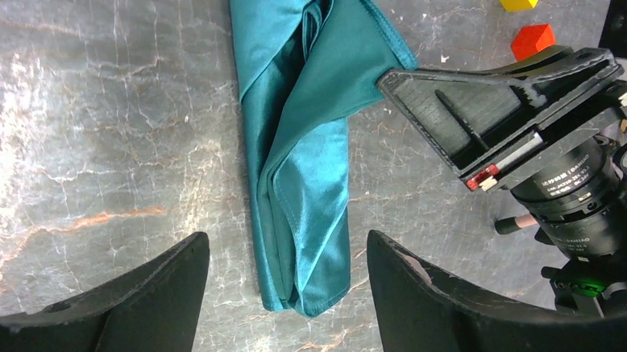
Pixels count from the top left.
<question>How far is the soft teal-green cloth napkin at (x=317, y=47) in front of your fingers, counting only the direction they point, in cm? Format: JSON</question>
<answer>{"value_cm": 13}</answer>
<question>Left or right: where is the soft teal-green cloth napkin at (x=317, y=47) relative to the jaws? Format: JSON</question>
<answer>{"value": "right"}</answer>
